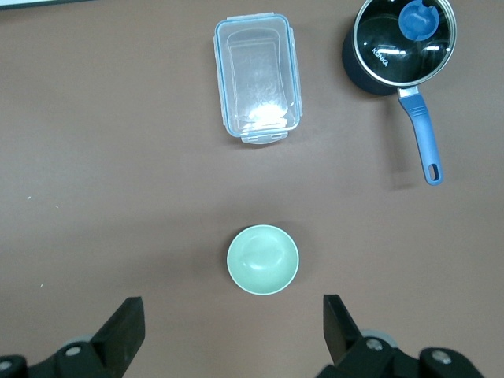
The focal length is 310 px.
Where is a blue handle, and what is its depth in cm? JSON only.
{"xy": [413, 104], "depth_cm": 53.4}
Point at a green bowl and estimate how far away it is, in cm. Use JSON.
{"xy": [263, 256], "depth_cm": 61.9}
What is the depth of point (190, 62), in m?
0.59
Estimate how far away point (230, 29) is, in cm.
53.9
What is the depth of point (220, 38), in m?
0.54
